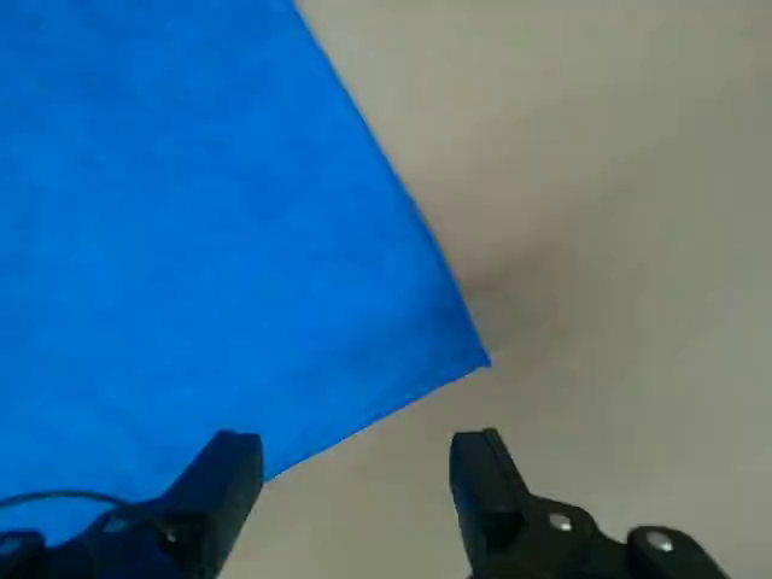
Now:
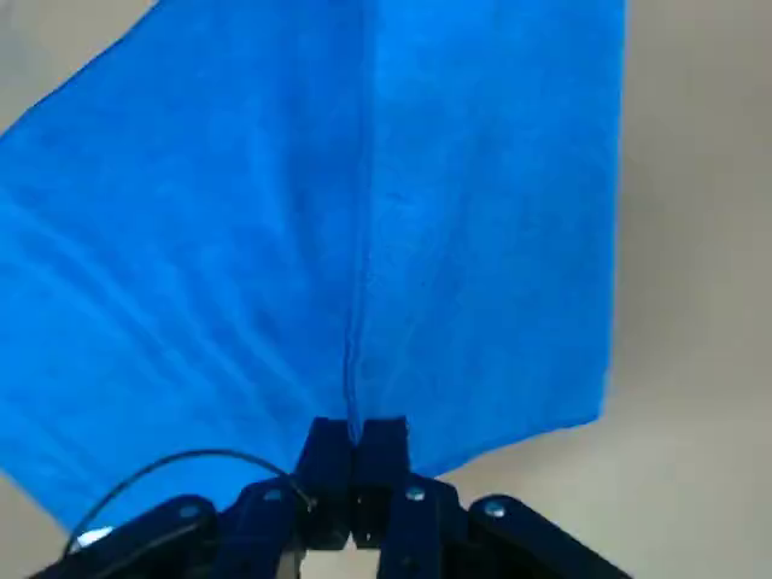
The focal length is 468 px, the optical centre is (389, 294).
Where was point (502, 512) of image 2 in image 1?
on the gripper
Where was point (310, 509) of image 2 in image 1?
on the gripper
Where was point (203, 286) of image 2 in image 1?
out of view
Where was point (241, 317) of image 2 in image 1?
out of view
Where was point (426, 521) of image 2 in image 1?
on the gripper
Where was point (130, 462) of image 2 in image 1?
out of view
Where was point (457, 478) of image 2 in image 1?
out of view
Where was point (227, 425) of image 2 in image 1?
out of view
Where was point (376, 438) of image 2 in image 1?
on the gripper
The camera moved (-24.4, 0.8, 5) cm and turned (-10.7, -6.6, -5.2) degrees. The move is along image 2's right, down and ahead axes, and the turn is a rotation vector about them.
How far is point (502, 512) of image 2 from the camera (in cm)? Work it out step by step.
Same point in image 1: it moves with the camera, so can't triangulate
Depth by eye ≈ 9.8 cm
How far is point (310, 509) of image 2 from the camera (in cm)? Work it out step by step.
Same point in image 1: it moves with the camera, so can't triangulate
Depth by eye ≈ 10.8 cm
